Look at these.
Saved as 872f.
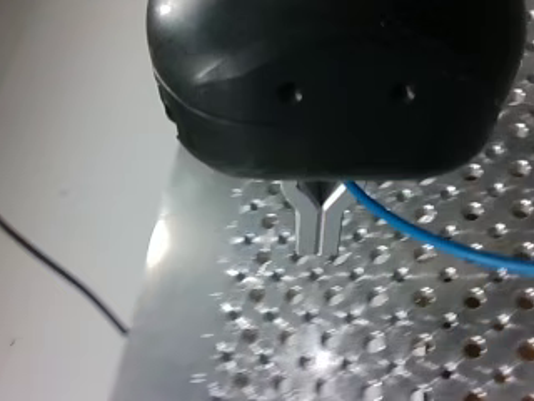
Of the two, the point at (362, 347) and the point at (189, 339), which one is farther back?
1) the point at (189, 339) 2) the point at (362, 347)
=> 1)
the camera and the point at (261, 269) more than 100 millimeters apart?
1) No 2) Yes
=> 2)
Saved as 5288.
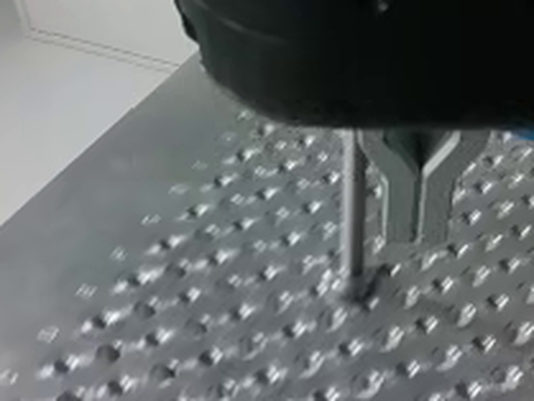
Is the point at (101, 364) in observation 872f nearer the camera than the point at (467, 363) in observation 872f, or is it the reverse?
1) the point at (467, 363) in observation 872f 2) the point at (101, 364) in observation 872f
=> 1)
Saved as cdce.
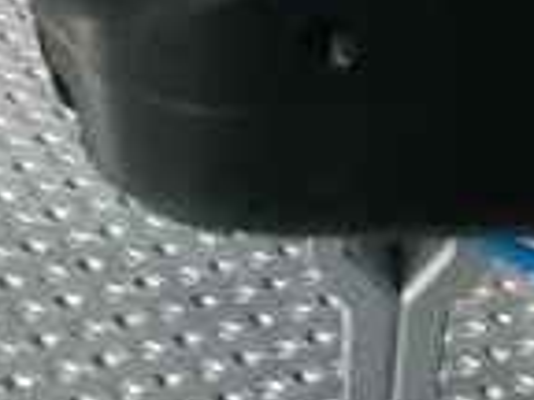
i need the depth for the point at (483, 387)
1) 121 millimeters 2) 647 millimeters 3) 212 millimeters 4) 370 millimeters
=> 4)
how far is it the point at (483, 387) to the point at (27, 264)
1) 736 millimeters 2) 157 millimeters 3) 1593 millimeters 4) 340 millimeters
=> 2)
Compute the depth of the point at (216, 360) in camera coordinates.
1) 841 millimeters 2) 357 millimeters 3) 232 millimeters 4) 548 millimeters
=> 2)
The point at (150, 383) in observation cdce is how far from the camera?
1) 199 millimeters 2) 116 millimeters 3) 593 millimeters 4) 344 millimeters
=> 4)
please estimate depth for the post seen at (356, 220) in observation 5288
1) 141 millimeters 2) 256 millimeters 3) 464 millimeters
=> 2)
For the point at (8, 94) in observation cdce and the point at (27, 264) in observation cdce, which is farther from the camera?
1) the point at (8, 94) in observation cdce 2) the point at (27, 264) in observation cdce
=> 1)
